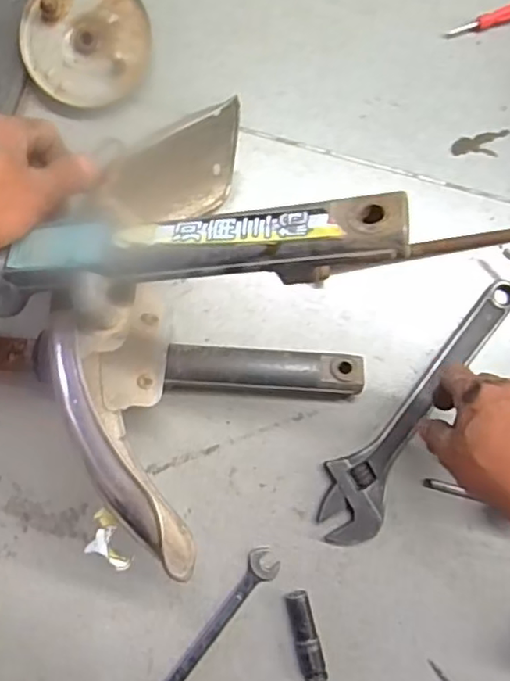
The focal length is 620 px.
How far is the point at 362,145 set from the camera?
2.090ft

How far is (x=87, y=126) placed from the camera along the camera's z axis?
64.0cm

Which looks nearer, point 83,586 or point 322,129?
point 83,586

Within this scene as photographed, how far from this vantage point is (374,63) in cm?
64.9

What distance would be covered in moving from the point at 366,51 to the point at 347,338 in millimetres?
298

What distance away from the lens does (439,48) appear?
2.137ft

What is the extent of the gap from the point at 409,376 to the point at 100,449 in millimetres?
335

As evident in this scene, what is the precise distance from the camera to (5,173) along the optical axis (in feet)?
1.260

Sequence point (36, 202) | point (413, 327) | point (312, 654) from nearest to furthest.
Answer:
point (36, 202) → point (312, 654) → point (413, 327)

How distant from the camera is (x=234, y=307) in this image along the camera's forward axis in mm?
614

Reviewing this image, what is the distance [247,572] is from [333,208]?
1.221 ft

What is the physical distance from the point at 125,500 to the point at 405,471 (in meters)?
0.315

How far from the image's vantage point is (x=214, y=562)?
0.577 meters

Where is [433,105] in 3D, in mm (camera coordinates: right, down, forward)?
(180, -238, 646)

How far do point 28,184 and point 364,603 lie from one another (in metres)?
0.467

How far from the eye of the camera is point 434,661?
1.876 feet

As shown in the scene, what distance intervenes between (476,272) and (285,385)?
238 mm

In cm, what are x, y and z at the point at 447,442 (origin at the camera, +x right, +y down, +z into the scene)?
(14.6, 7.8, 47.3)

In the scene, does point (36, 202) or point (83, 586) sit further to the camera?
point (83, 586)

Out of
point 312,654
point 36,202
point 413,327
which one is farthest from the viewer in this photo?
point 413,327

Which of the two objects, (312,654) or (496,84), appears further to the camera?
(496,84)

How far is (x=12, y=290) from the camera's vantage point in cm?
41.0

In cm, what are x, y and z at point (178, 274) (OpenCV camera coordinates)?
(-4.7, -4.0, 37.5)
